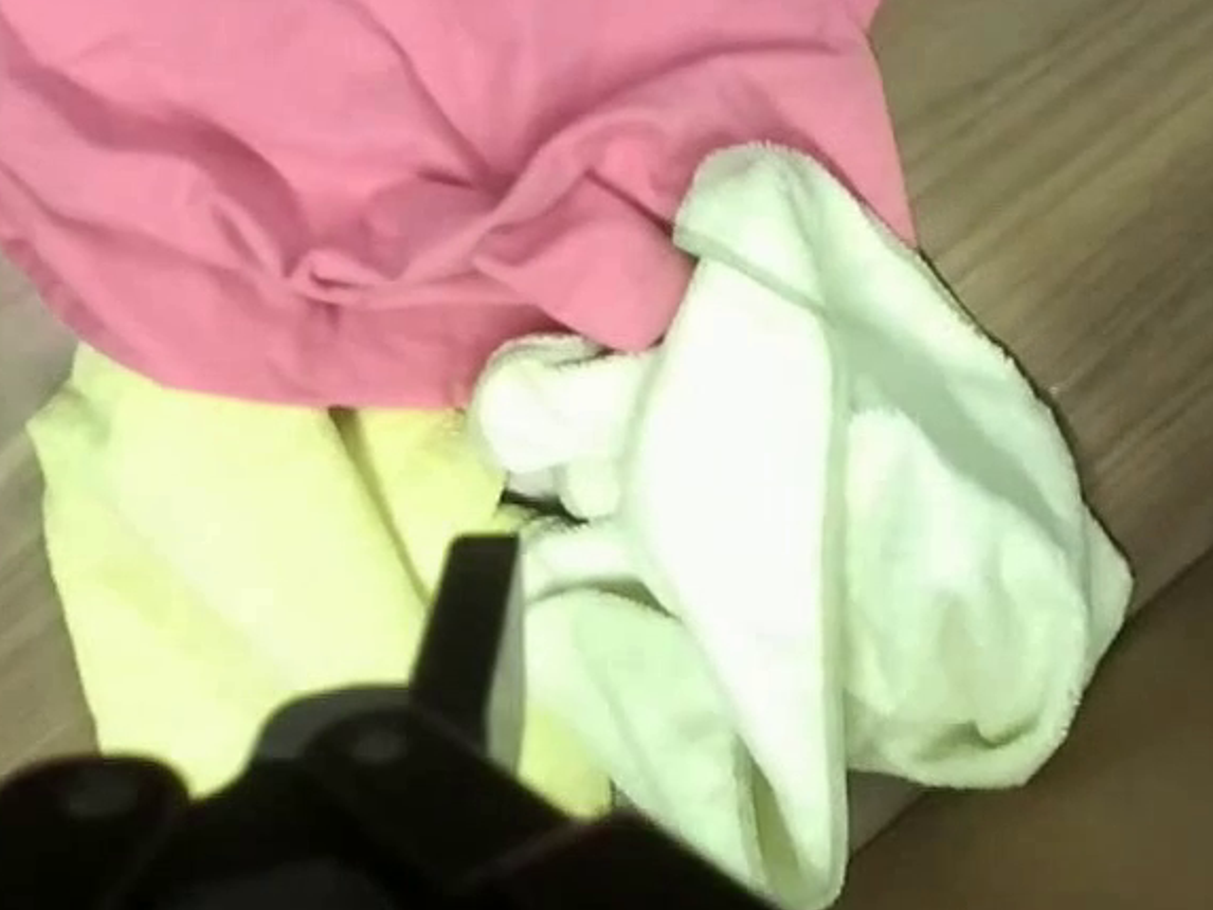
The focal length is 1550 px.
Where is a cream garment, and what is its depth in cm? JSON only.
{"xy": [828, 583], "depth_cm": 42.8}
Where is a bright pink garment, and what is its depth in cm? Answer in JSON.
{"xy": [320, 85], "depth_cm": 42.6}
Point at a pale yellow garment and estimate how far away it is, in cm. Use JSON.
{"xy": [255, 519], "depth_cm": 44.1}
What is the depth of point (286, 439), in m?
0.44
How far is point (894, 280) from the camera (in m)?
0.45
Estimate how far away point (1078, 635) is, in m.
0.43
